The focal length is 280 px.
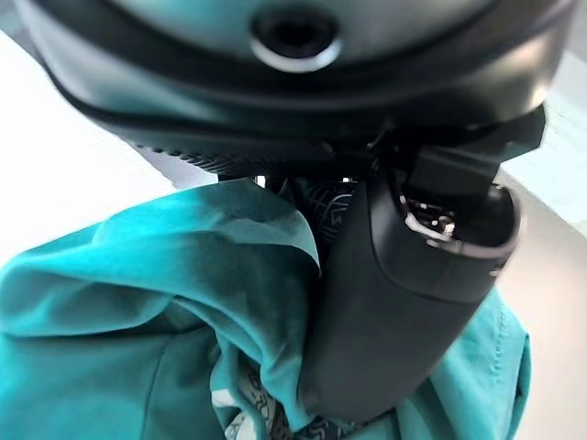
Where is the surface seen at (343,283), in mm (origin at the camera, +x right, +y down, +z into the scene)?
(9, 13, 69)

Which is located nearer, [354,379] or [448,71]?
[448,71]

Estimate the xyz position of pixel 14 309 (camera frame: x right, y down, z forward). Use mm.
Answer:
(-89, 24, 83)

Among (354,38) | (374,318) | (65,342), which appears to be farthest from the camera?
(65,342)

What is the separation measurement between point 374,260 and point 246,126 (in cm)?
3.9

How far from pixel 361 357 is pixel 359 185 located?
0.045m

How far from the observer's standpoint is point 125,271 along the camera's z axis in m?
0.069

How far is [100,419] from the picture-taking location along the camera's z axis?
0.095 m

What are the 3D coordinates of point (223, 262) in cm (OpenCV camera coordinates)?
(-2.1, 0.8, 7.0)

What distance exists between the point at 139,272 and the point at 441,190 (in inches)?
2.87

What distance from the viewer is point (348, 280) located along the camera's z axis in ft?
0.221

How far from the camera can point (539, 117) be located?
0.056m

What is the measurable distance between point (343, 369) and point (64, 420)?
9.8 cm

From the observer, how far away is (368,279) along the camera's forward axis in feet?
0.204

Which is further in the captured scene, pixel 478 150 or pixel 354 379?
pixel 354 379

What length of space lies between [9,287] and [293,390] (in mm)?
88

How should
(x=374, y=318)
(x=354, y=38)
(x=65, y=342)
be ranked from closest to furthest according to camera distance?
(x=354, y=38), (x=374, y=318), (x=65, y=342)

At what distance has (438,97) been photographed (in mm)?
52

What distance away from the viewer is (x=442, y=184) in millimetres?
59

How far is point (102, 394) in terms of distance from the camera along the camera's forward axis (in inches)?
3.75

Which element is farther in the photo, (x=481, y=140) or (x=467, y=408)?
(x=467, y=408)

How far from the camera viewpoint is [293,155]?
6.3cm
